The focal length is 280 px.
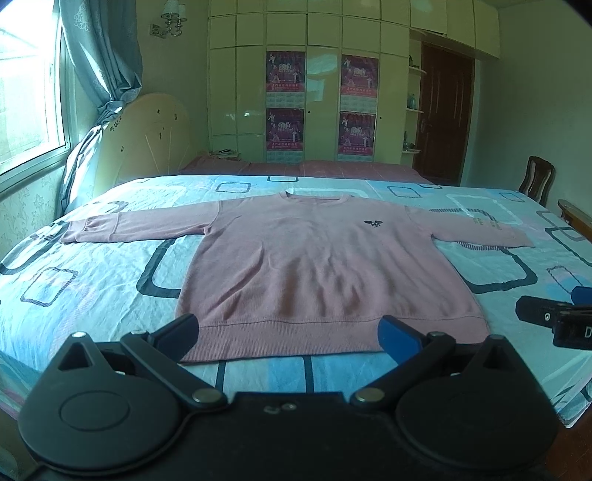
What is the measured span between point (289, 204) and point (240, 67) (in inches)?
93.75

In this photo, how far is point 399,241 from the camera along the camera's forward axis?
0.564 m

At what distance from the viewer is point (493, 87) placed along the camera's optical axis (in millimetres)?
2306

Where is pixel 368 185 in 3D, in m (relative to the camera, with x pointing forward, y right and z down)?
(0.917, 0.273, -0.231)

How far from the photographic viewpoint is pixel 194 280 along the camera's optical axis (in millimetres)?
425

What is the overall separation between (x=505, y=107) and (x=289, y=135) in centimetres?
267.3

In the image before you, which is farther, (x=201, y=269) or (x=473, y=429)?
(x=201, y=269)

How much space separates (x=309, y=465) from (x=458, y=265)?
0.561 m

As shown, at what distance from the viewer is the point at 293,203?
730mm

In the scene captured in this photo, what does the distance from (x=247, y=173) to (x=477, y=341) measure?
195.8cm

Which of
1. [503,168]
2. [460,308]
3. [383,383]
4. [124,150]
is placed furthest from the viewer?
[503,168]

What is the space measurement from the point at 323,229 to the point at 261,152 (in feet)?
7.943

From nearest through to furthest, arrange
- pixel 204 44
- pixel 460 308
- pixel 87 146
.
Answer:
pixel 460 308, pixel 87 146, pixel 204 44

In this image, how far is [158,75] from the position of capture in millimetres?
1440

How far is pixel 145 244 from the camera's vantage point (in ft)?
1.703

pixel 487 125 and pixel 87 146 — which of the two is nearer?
pixel 87 146

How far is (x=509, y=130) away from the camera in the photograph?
2.211 meters

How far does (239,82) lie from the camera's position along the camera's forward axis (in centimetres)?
238.5

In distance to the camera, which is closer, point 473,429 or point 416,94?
point 473,429

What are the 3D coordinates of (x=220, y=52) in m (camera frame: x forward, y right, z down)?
(2.191, -0.699, -2.009)

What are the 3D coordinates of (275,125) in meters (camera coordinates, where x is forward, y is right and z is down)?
(2.635, -0.153, -1.295)

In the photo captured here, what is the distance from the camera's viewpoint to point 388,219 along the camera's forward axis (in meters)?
0.659

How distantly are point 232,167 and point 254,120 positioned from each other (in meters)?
0.837
